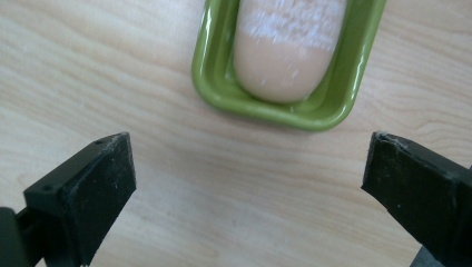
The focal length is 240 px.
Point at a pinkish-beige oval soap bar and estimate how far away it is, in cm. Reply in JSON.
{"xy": [287, 29], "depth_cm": 12.0}
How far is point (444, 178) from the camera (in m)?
0.063
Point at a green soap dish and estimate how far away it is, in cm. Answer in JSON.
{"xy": [315, 114], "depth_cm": 15.2}
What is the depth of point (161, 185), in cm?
17.7
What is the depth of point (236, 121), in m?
0.171
